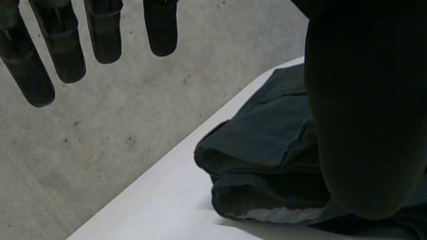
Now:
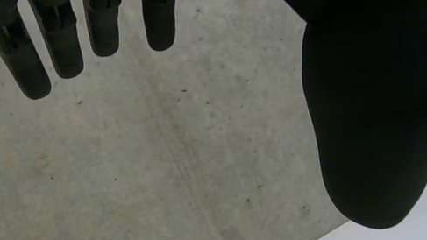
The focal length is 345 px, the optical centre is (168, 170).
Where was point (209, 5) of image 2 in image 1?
out of view
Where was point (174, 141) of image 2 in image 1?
out of view
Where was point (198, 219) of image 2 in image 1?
[9, 170]
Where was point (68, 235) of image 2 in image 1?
out of view
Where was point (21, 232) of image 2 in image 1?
out of view
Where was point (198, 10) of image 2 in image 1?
out of view
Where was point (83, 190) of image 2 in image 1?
out of view
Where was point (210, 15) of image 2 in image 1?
out of view
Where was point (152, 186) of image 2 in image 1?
out of view
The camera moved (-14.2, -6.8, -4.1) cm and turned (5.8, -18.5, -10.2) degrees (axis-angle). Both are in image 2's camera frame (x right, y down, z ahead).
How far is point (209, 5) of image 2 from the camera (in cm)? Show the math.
In image 1: out of view, so can't triangulate
Estimated depth ≈ 76.0 cm
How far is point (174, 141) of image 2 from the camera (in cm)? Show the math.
In image 1: out of view, so can't triangulate
Estimated depth ≈ 72.3 cm
